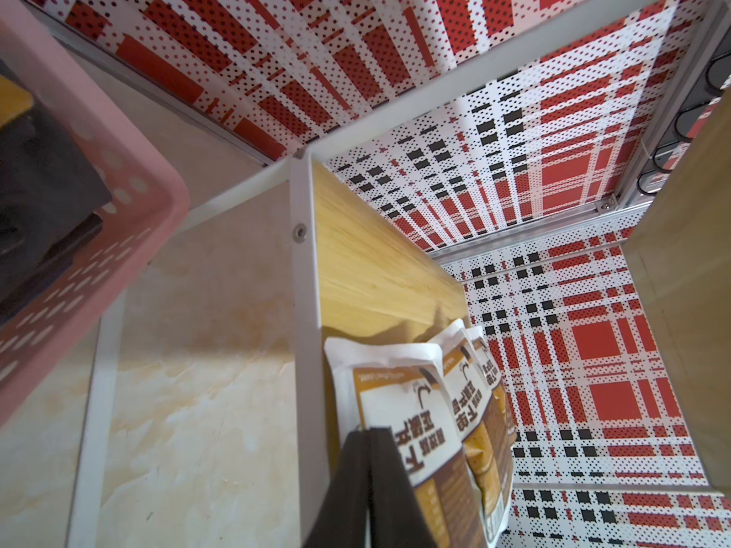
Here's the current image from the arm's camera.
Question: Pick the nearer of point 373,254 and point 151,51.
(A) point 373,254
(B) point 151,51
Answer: A

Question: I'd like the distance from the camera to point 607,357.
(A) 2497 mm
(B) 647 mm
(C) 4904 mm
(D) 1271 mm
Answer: B

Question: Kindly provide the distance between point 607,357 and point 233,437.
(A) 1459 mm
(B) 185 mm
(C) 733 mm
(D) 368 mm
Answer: C

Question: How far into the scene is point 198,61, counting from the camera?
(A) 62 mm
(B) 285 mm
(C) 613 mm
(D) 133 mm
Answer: B

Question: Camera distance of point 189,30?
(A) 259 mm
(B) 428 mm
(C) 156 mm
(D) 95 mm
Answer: A

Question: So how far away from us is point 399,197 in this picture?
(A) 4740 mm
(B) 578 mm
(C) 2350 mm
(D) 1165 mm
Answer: B

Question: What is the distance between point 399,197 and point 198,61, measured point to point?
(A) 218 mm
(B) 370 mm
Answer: B

